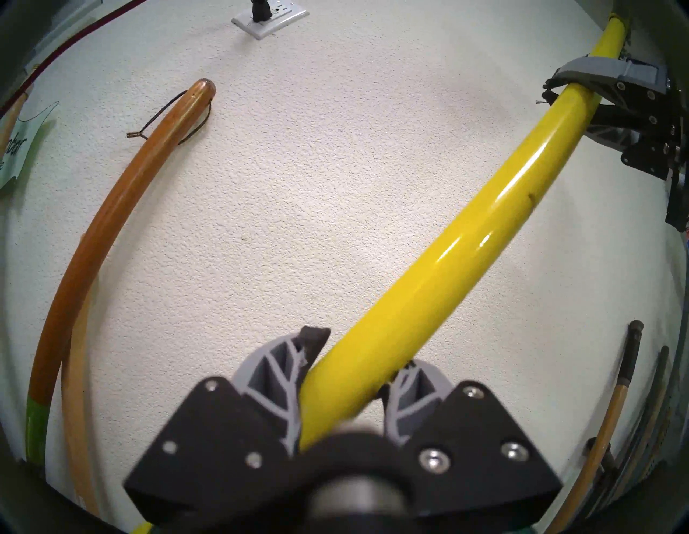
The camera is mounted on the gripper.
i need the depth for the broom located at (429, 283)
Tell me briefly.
It's roughly 10.1 cm from the lens.
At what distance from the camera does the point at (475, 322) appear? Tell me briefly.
Roughly 37.4 cm.
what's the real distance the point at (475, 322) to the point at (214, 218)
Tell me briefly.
~38.5 cm
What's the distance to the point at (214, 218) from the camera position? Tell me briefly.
Close to 30.5 cm.
